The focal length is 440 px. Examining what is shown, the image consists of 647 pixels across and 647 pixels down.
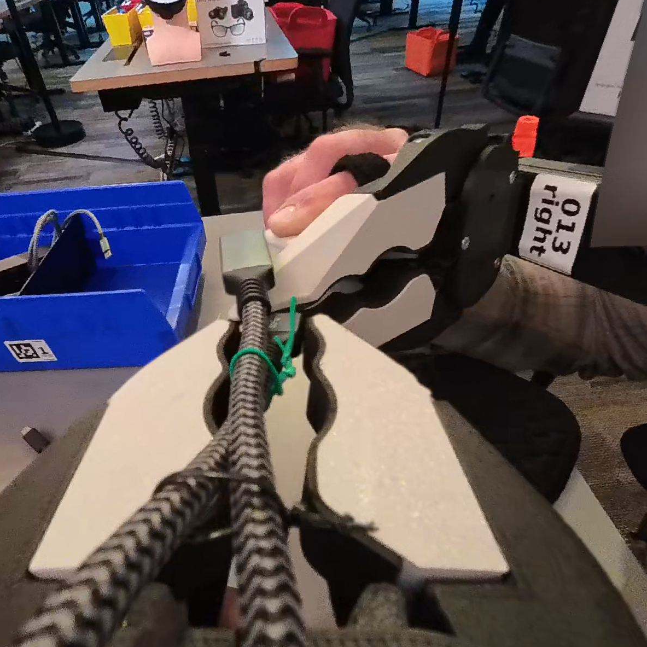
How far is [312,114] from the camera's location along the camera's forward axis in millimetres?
3308

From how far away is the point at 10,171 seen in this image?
2896 millimetres

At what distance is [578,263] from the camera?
0.21 metres

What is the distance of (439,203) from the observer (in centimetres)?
18.6

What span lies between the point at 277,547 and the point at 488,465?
0.04 m

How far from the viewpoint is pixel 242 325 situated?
0.393 feet

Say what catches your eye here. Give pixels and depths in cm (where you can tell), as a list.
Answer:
- blue bin (18, 323): 36.3 cm
- braided cable (251, 379)

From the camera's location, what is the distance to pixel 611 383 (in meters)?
1.46

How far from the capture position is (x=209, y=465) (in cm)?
7.4

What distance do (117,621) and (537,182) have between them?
0.762 ft

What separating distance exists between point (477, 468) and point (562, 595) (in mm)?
22

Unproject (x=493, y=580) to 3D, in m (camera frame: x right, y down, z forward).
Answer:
(0.023, 0.036, 0.062)

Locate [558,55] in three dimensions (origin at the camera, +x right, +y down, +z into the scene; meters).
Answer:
(0.978, -1.129, 2.152)

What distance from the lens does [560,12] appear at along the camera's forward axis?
2.07 m
